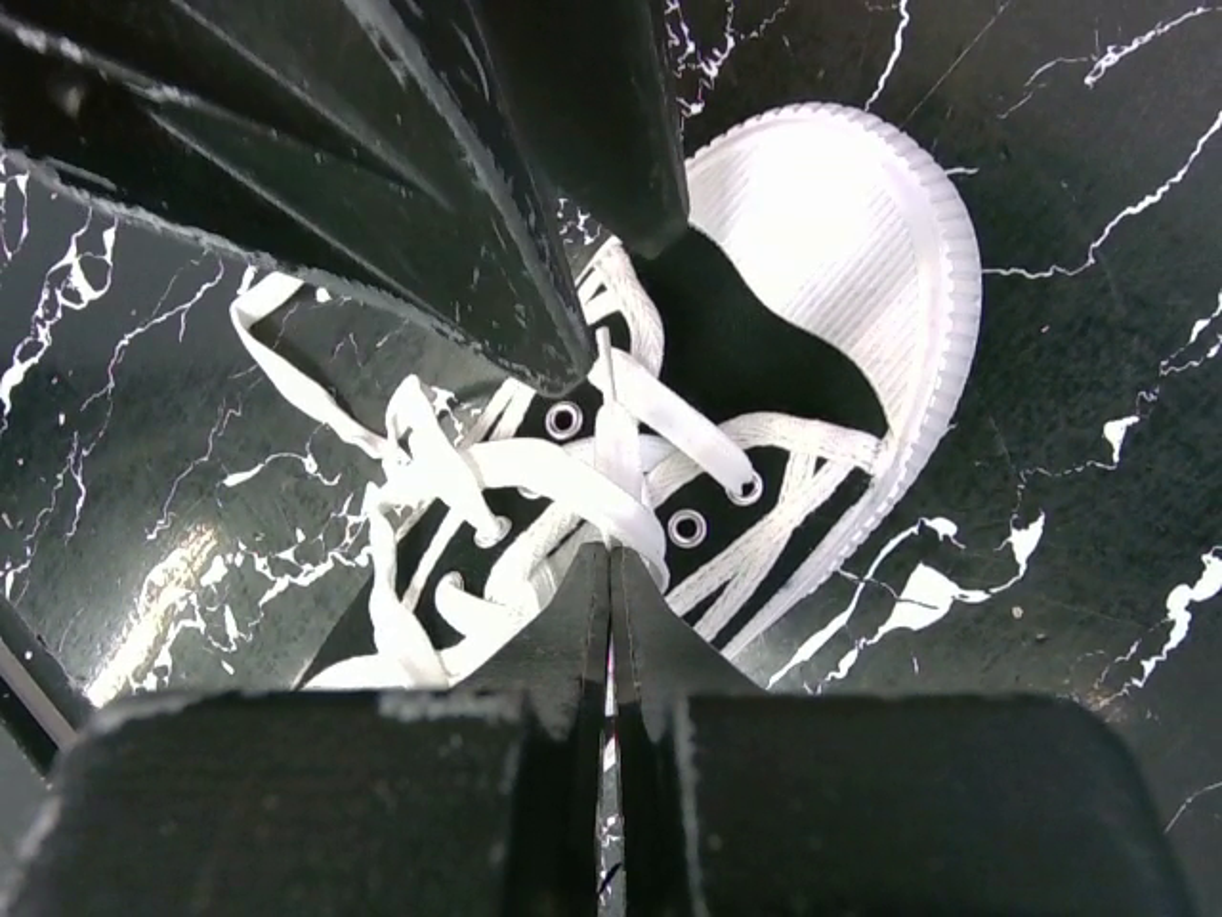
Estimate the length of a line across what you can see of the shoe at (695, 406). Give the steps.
Physical size: about 14.9 cm
Endpoints: (373, 555), (977, 278)
Size in pixels = sqrt((977 - 373)^2 + (555 - 278)^2) = 664 px
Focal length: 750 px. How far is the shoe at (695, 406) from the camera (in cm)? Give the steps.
Distance from the camera = focal length * physical size / size in pixels = 750 * 14.9 / 664 = 16.8 cm
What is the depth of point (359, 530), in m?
0.253
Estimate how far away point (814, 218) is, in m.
0.166
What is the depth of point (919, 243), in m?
0.161
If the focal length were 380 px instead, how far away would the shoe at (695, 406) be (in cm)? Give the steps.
Distance from the camera = focal length * physical size / size in pixels = 380 * 14.9 / 664 = 8.5 cm
